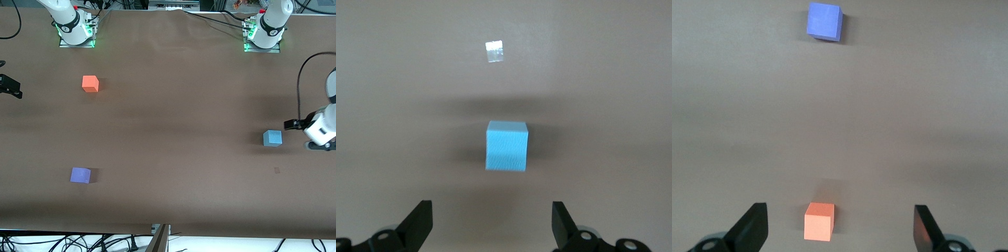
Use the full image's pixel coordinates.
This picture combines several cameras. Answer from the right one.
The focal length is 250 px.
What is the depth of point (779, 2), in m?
0.541
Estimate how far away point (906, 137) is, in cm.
58.6
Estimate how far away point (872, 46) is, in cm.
55.2
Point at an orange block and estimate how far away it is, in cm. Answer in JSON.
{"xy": [820, 220], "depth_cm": 57.0}
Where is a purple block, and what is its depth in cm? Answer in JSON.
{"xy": [824, 21], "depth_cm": 48.9}
